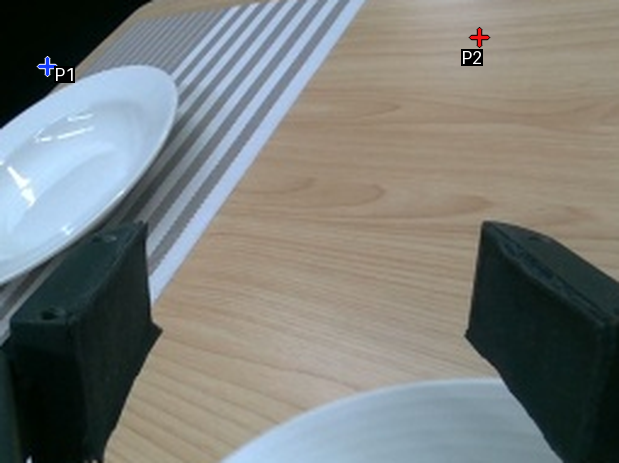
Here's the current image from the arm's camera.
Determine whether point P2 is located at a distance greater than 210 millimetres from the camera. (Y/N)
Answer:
Y.
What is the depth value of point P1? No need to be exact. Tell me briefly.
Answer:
Seen from the camera, point P1 lies at a depth of 1118 millimetres.
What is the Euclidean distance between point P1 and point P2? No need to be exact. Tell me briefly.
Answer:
A string stretched from point P1 to point P2 would measure 1086 millimetres.
